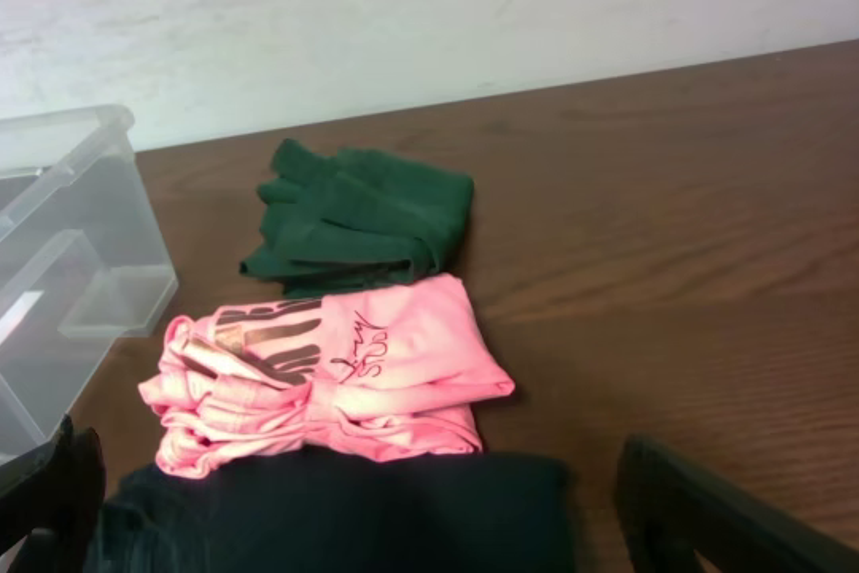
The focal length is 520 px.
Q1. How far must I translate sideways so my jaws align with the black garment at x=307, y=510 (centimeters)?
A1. 2.2 centimeters left

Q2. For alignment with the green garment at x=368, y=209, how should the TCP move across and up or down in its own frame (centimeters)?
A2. 0.5 centimeters right, 2.5 centimeters down

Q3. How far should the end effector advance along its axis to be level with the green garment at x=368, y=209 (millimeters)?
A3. Around 258 millimeters

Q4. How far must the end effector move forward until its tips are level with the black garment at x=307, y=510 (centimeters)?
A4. Around 9.0 centimeters

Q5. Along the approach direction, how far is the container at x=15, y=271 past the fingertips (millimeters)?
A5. Around 152 millimeters

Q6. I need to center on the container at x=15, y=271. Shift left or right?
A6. Left

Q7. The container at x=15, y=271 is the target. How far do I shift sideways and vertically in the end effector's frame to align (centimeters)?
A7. 16.5 centimeters left, 2.5 centimeters down

